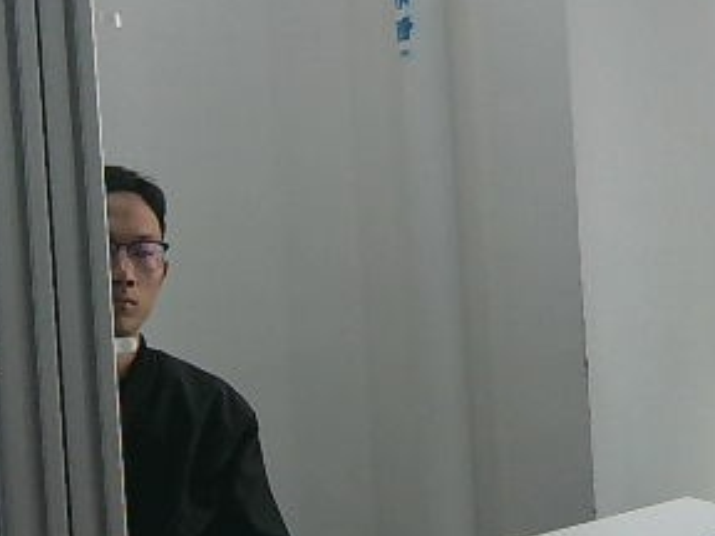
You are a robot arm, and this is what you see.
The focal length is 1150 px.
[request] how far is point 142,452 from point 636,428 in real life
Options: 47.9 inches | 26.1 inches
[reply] 47.9 inches
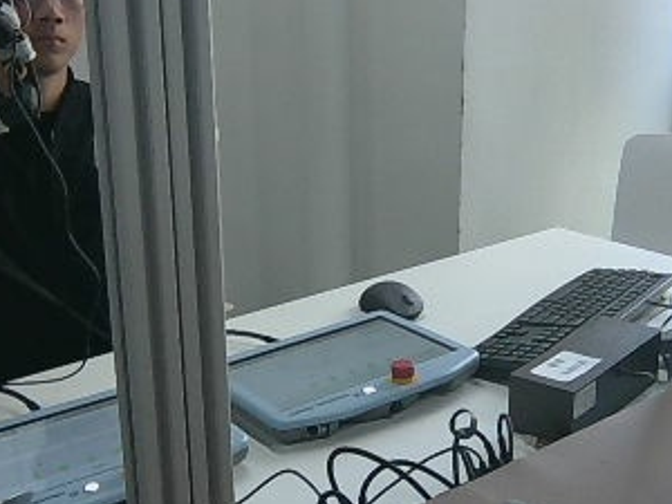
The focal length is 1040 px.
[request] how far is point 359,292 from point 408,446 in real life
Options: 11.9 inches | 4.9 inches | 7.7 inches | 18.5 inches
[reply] 18.5 inches
